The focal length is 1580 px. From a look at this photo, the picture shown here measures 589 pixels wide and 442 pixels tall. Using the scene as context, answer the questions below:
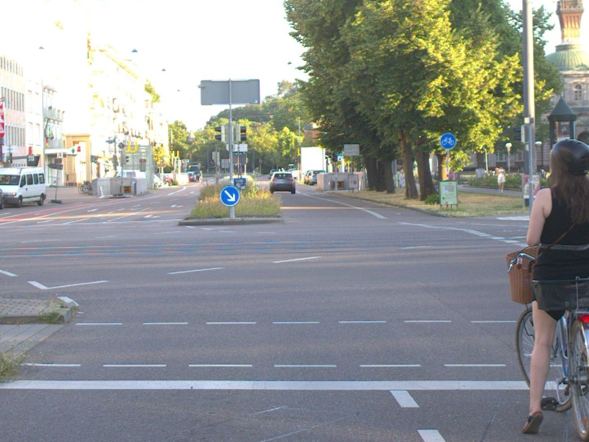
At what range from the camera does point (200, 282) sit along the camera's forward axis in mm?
22665

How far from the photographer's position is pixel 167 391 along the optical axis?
1138 centimetres

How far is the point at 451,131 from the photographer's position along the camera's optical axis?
65.2 meters

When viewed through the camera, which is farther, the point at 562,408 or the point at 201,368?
the point at 201,368

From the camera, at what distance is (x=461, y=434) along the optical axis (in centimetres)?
960

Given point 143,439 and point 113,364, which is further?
point 113,364

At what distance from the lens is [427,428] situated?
9855mm

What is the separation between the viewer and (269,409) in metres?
10.5

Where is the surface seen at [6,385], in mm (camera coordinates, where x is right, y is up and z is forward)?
(-2109, -1197, 11526)

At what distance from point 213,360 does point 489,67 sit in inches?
2177

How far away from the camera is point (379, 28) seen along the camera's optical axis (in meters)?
66.7

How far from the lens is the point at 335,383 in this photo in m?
12.1

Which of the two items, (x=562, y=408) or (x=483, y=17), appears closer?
(x=562, y=408)

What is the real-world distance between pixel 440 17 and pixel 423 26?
2.69ft

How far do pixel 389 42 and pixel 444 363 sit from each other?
176 feet

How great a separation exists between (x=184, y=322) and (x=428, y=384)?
18.5ft

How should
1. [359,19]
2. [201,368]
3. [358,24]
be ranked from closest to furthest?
1. [201,368]
2. [358,24]
3. [359,19]

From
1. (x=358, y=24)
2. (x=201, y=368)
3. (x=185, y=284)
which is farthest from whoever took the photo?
(x=358, y=24)

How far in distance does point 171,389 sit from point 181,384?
1.01 ft

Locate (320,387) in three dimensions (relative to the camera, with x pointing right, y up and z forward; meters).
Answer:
(0.19, -1.23, 11.73)

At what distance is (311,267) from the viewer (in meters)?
25.5

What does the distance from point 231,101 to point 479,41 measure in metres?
17.5

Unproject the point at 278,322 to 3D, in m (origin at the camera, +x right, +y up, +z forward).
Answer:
(-0.18, -1.09, 17.11)
